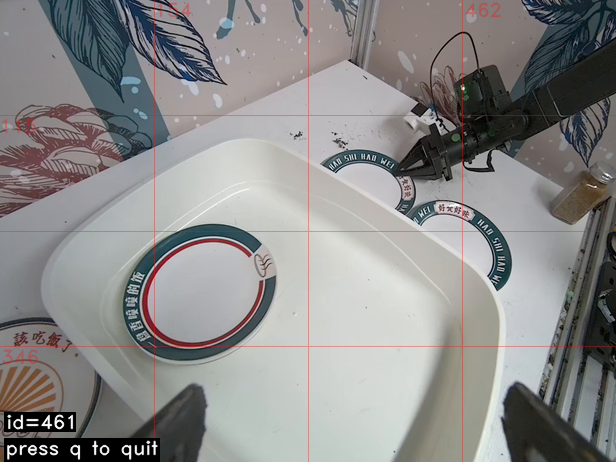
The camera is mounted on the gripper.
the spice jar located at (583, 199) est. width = 5.8 cm.
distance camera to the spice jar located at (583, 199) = 56.8 cm.
